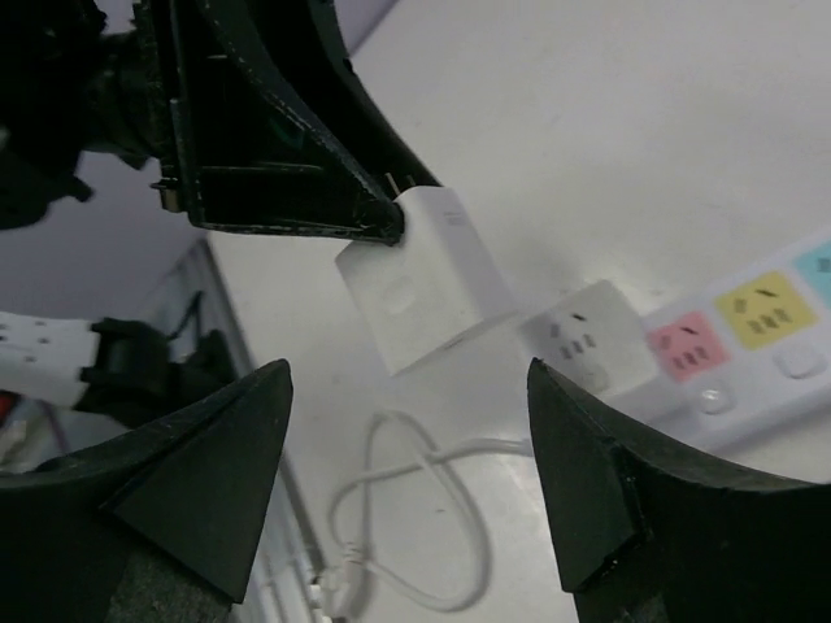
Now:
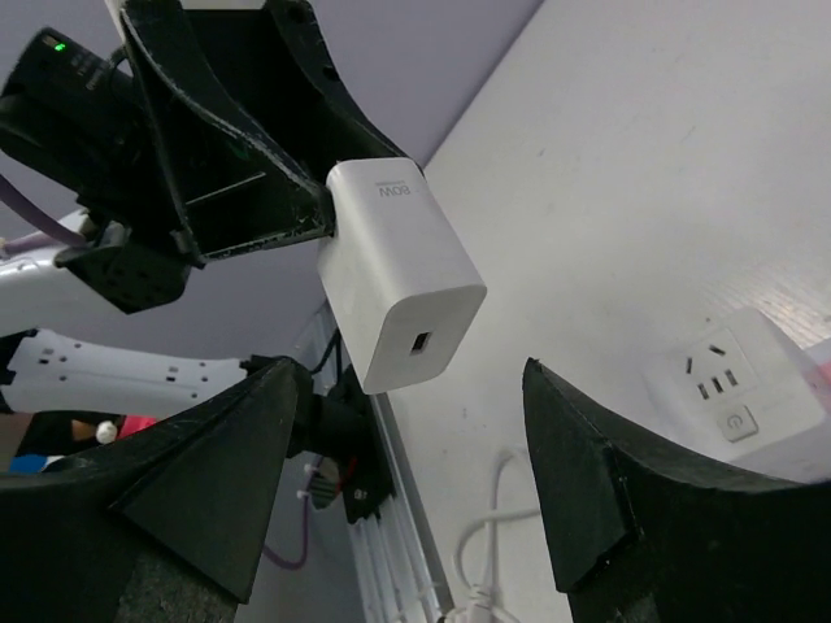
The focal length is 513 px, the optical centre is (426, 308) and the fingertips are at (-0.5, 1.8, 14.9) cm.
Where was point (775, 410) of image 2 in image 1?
[622, 368]
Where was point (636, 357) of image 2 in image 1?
[512, 321]
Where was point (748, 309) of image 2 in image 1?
[604, 283]
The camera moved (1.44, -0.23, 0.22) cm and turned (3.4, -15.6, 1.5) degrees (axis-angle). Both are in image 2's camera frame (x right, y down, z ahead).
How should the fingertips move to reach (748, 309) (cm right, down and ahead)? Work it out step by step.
Same point in image 1: (604, 283)
Lens distortion: small, but the point shifts too little to triangulate reliably
Depth: about 22.2 cm
Right of the camera: about 14.1 cm
Down from the camera: about 0.0 cm
Offset = (right, down, depth) - fingertips = (14.1, 0.0, 22.2) - (-0.5, 1.8, 14.9) = (14.6, -1.8, 7.3) cm
Between the fingers? no
